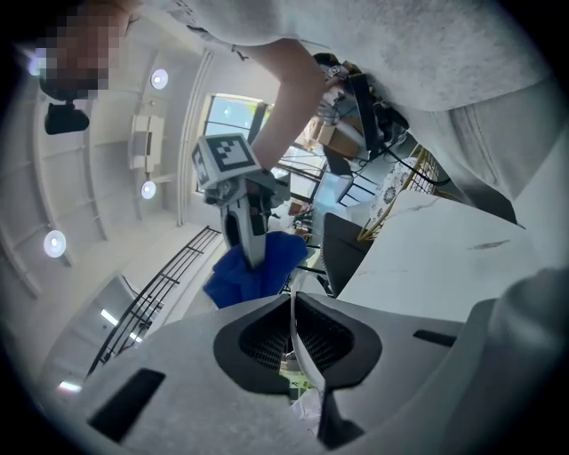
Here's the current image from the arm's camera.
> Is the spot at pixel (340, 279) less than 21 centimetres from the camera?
No.
